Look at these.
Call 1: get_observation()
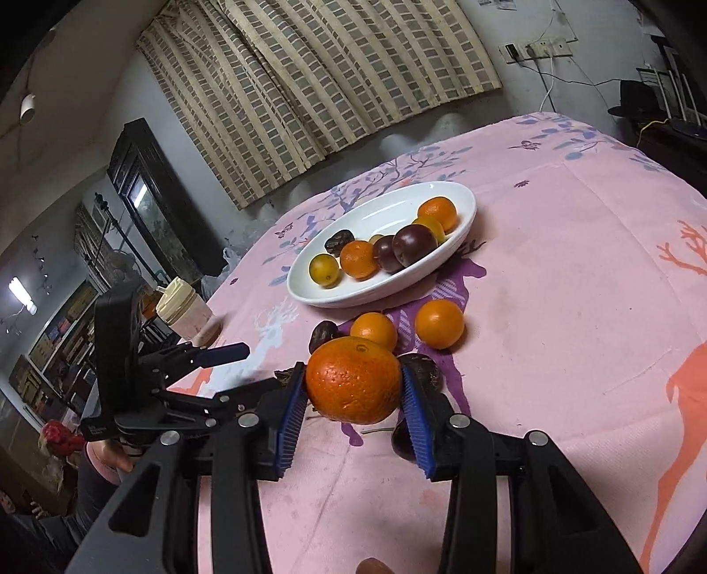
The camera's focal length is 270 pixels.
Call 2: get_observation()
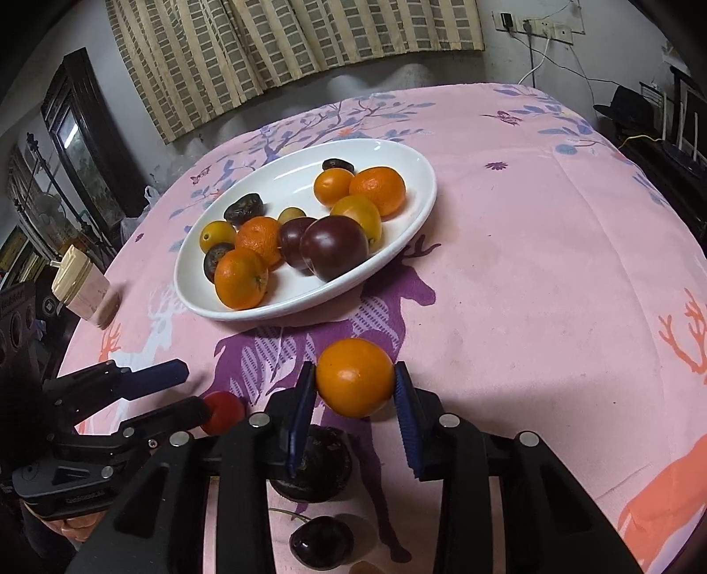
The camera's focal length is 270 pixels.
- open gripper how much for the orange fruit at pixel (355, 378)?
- 3.2 cm
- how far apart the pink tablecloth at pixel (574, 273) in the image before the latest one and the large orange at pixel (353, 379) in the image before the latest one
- 18.5 cm
